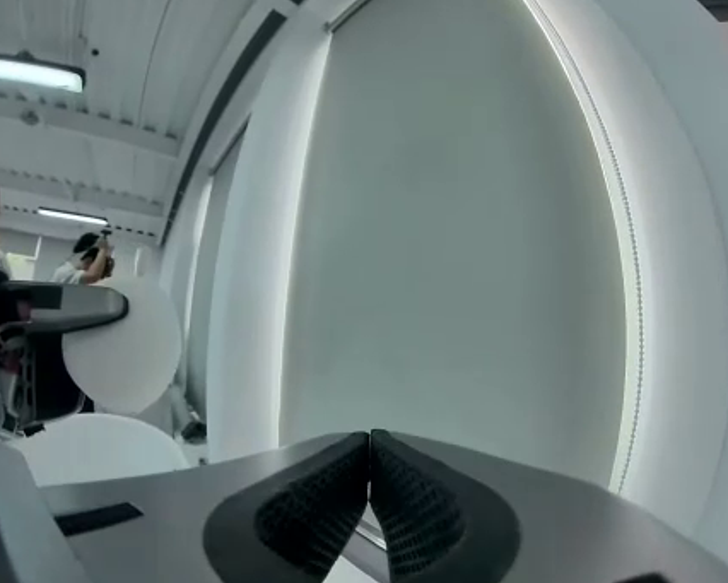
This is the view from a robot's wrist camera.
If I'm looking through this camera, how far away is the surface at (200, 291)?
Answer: The camera is 1849 mm from the surface at (200, 291).
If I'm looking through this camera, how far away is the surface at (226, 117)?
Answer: The camera is 1641 mm from the surface at (226, 117).
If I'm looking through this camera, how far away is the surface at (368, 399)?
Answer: The camera is 507 mm from the surface at (368, 399).
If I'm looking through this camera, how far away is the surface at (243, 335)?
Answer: The camera is 706 mm from the surface at (243, 335).
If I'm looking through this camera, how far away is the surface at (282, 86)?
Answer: The camera is 870 mm from the surface at (282, 86).
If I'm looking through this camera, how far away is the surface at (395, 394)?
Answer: The camera is 462 mm from the surface at (395, 394).
